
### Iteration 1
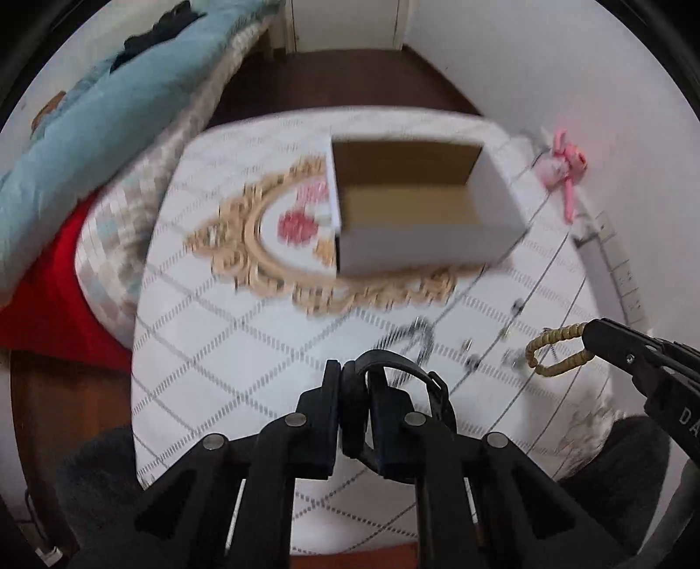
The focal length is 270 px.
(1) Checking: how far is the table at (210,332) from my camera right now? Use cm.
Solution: 23.0 centimetres

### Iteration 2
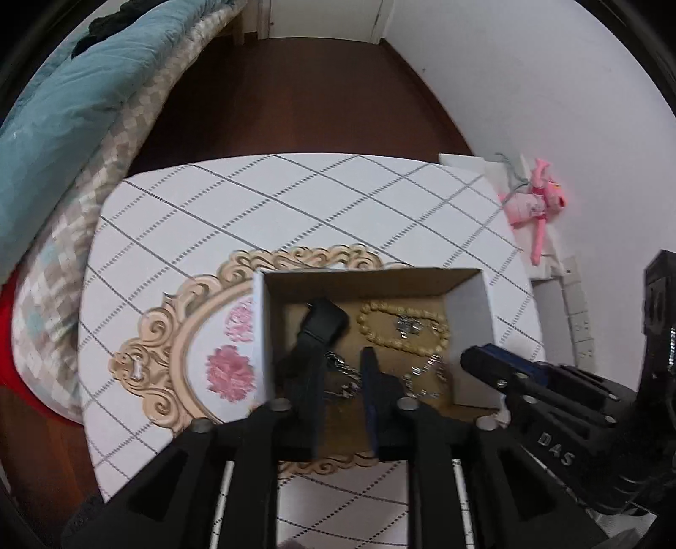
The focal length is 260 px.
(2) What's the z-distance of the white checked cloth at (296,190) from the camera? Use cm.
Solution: 26.6 centimetres
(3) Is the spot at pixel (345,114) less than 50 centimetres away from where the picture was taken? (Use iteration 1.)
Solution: yep

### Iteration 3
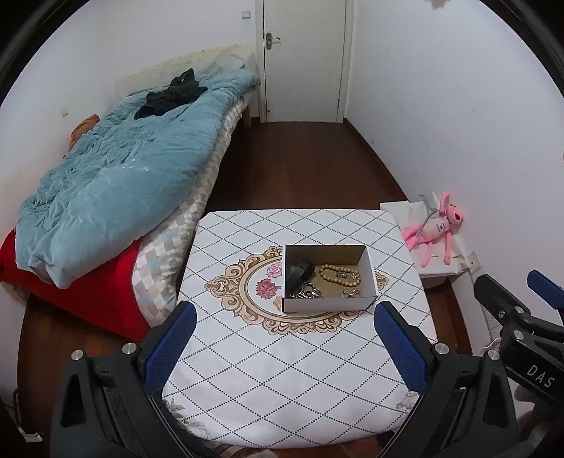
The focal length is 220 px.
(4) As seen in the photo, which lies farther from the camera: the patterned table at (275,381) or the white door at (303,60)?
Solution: the white door
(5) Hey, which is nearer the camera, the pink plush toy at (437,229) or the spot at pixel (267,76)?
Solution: the pink plush toy at (437,229)

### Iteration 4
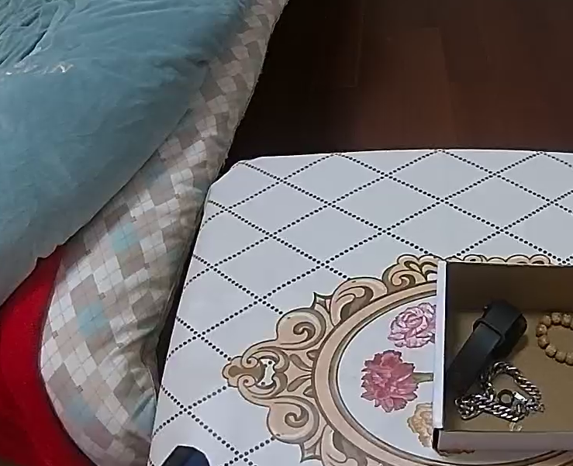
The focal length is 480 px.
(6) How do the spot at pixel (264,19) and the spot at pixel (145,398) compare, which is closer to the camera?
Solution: the spot at pixel (145,398)
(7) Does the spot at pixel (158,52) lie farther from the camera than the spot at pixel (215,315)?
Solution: yep
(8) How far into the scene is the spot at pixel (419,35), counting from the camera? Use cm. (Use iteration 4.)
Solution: 136.6 centimetres
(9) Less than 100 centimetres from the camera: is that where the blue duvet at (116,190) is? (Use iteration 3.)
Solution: yep
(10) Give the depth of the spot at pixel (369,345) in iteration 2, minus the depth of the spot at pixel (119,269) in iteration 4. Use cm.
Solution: -23.0 centimetres
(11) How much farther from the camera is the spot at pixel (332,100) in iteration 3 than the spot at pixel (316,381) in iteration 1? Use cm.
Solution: 172.5 centimetres
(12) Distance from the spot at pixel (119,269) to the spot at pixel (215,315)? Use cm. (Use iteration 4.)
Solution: 11.9 centimetres
